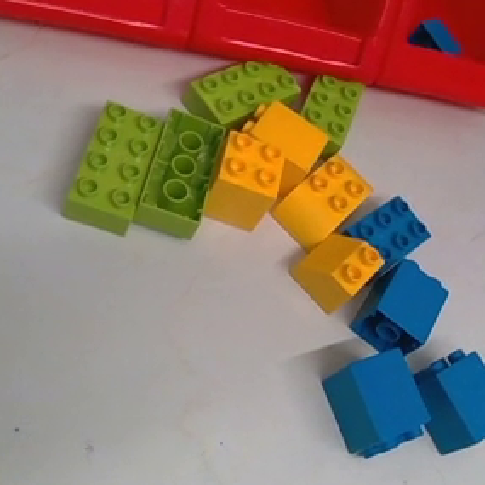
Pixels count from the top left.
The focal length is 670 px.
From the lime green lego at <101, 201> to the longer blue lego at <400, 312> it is 6.2 in.
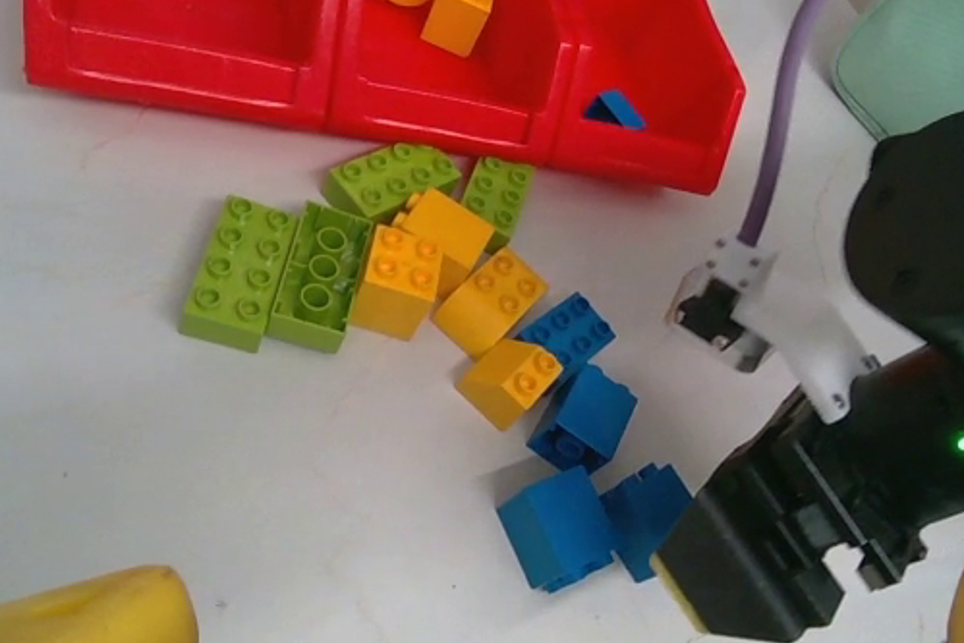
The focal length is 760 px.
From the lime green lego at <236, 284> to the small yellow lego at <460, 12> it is 8.9 in.
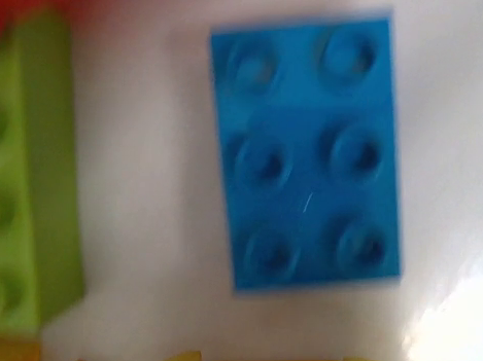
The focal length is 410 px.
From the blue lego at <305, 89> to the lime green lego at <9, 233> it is 2.4 in.
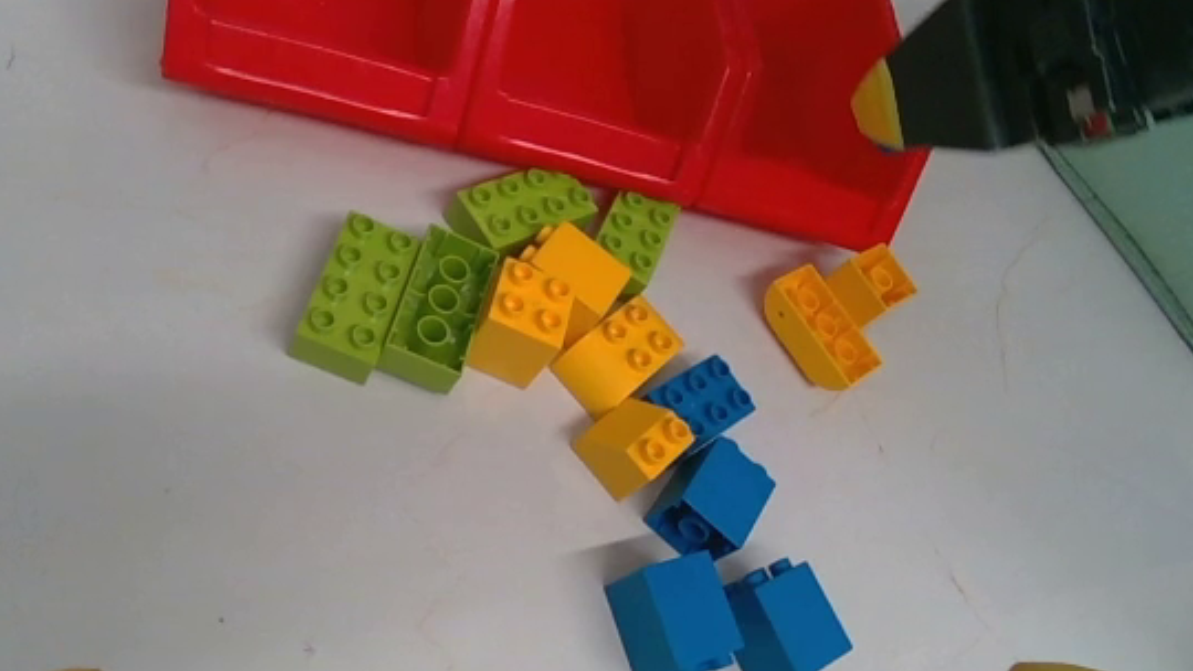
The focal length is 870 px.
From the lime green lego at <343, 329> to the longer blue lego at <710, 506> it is 6.2 in.
